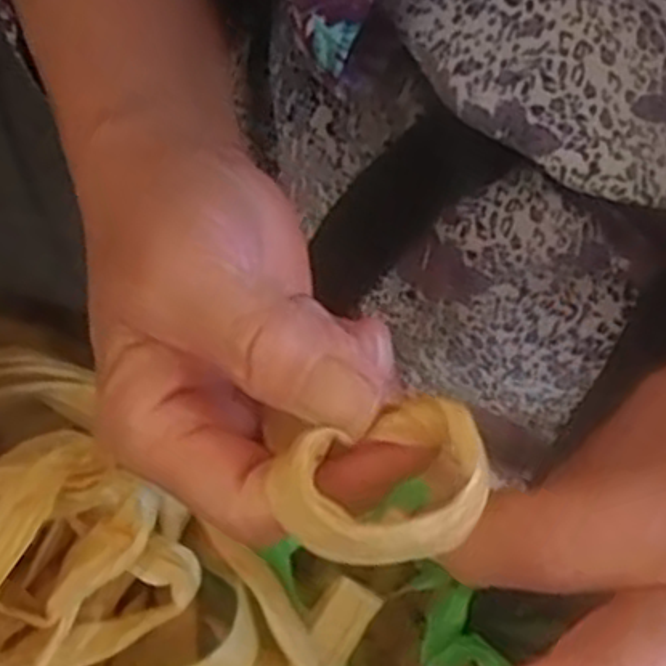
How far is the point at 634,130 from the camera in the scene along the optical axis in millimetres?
287

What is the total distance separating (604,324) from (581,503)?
13.1cm

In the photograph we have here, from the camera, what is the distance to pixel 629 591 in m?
0.204

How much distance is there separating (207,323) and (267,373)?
18mm

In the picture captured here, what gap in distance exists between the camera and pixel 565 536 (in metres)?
0.205

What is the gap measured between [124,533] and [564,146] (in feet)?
0.857

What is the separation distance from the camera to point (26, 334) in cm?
63.2

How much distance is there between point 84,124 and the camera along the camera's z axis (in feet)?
0.926

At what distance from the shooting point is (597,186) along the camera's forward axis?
0.291 metres

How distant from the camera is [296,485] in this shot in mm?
208

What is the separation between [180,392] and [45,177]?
0.806 ft

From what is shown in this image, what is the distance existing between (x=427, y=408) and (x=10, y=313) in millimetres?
473

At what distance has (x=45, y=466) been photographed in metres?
0.431

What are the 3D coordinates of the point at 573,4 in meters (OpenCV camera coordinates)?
(0.066, -0.089, 0.284)

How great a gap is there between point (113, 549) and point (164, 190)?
0.248m

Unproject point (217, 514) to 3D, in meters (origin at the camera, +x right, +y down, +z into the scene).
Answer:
(-0.026, 0.041, 0.227)

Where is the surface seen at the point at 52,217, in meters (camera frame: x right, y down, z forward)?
(-0.125, -0.051, 0.461)

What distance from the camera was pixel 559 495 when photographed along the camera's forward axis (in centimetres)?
21.1
